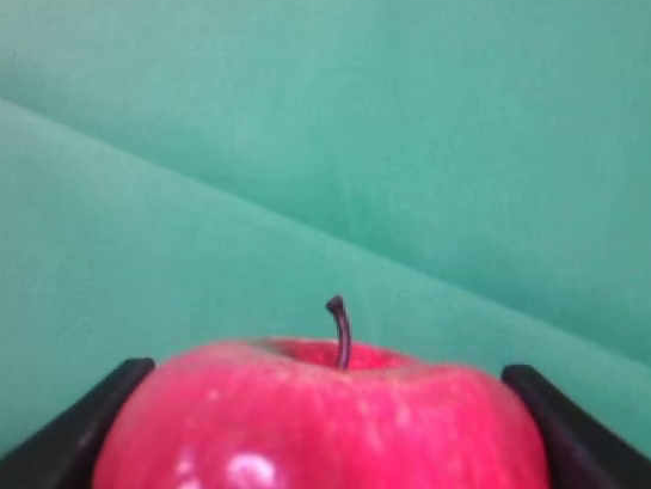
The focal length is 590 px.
What's the distance from my viewpoint to the spot at pixel <222, 172>? A rough figure will do. Don't use digits.
Answer:
Seven inches.
Camera distance of the apple at <324, 442>? A rough figure will do. Don't use digits.
Answer:
Three inches.
What depth would a depth sensor at the camera report for the spot at pixel <437, 487>? A rough figure will do. Don't use digits.
Answer:
Three inches.
What's the distance to the spot at pixel <424, 169> from the camera position? A rough figure will do. Don't use digits.
Answer:
Seven inches.
distance from camera to the spot at pixel <563, 208>? A rough figure will do. Don't use digits.
Answer:
Seven inches.
how far between the spot at pixel <563, 208> and the apple at <324, 442>
A rough figure will do. Don't use digits.
Answer:
Five inches.
Tell me the distance from the viewpoint to the spot at pixel <151, 40>. A rough figure will do. Don't use digits.
Answer:
Seven inches.
What's the distance to the spot at pixel <391, 239> from the camera position? A rough figure will do. Don't use digits.
Answer:
Seven inches.
